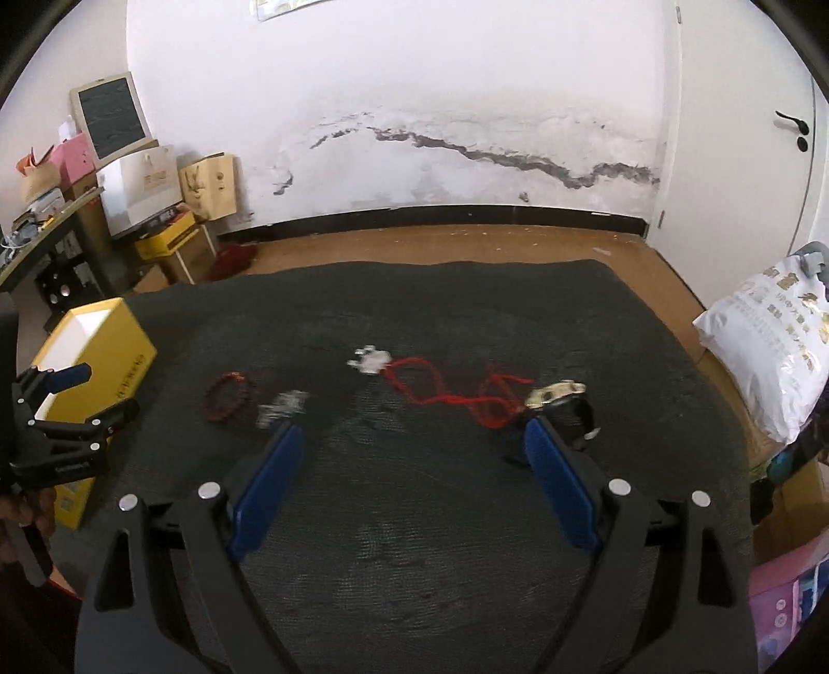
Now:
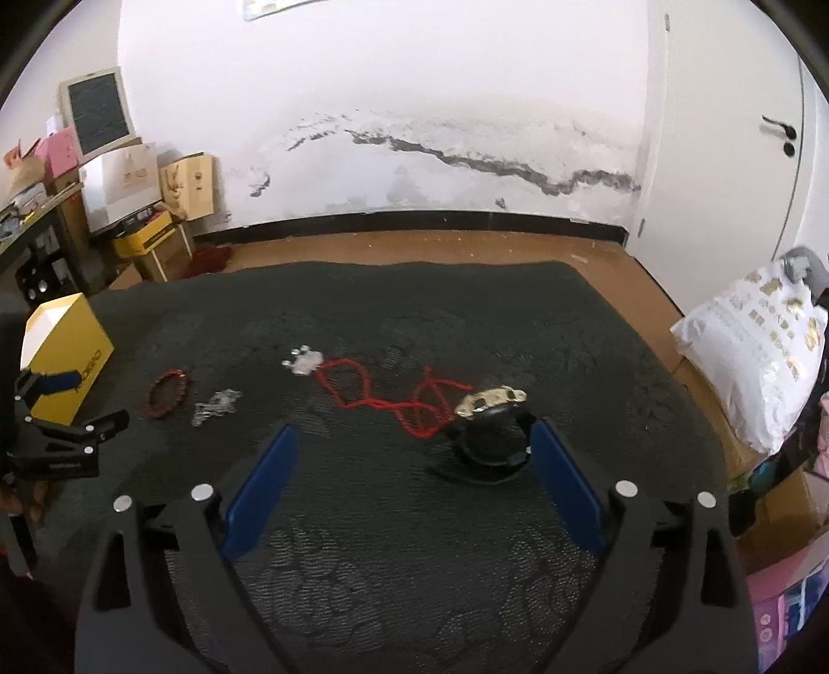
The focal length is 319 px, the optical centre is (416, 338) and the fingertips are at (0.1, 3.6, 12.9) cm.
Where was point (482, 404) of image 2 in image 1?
[549, 397]
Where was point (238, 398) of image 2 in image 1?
[306, 398]
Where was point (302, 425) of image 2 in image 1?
[376, 422]
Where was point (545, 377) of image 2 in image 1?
[592, 370]
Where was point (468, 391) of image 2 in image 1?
[531, 385]
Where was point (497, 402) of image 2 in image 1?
[561, 394]
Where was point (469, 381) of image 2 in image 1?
[530, 375]
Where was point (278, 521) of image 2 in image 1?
[361, 515]
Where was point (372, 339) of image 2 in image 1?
[432, 338]
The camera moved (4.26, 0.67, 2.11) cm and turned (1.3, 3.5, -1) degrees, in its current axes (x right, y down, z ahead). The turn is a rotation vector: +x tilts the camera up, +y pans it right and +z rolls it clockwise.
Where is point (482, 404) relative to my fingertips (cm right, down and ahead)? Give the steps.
In image 1: (549, 397)
Lens distortion: too large to triangulate
Depth ~ 21.0 cm
Right of the camera ~ 4.5 cm
Down from the camera ~ 4.5 cm
From the fingertips = (right, down, depth) - fingertips = (4.5, 4.5, 21.0) - (0.1, 3.6, 12.9) = (4.4, 0.9, 8.1) cm
Is that point where the fingertips would close? no
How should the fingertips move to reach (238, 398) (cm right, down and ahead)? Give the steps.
In image 1: (306, 398)
Lens distortion: too large to triangulate
Depth ~ 26.7 cm
Right of the camera ~ -17.1 cm
Down from the camera ~ 5.7 cm
From the fingertips = (right, down, depth) - fingertips = (-17.1, 5.7, 26.7) - (0.1, 3.6, 12.9) = (-17.2, 2.1, 13.8) cm
Is that point where the fingertips would close? no
